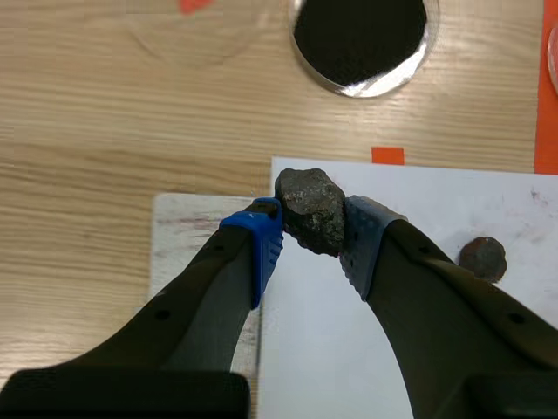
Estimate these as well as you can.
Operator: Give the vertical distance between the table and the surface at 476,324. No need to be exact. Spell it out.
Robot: Thirteen centimetres
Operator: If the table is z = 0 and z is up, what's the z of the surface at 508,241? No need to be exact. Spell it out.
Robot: Zero centimetres
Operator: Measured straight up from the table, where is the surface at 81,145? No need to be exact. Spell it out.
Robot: Zero centimetres
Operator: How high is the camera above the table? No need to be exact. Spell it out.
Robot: Twenty centimetres
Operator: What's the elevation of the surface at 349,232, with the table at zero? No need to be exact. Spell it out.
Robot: Seven centimetres
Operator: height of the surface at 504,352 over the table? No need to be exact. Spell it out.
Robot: Fourteen centimetres
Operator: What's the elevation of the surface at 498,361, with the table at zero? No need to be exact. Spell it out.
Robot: Fourteen centimetres
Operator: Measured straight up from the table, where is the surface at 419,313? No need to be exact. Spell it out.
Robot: Eleven centimetres
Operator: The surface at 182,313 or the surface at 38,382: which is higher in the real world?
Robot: The surface at 38,382
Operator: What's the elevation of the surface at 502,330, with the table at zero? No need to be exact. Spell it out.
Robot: Fourteen centimetres
